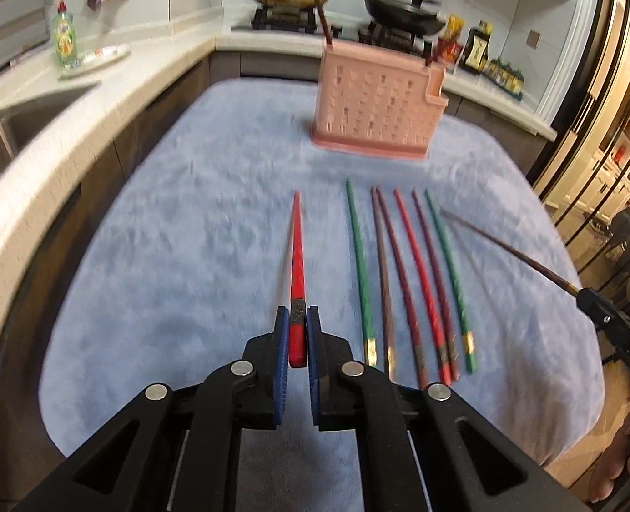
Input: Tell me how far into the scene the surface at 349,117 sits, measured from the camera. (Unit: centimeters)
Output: approx. 34.0 cm
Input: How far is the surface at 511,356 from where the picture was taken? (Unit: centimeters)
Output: approx. 22.5 cm
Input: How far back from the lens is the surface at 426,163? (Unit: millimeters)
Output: approx. 398 mm
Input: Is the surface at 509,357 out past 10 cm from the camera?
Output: yep
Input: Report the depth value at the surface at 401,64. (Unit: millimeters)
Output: approx. 273 mm
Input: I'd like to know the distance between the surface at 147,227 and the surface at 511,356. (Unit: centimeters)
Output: approx. 40.1 cm
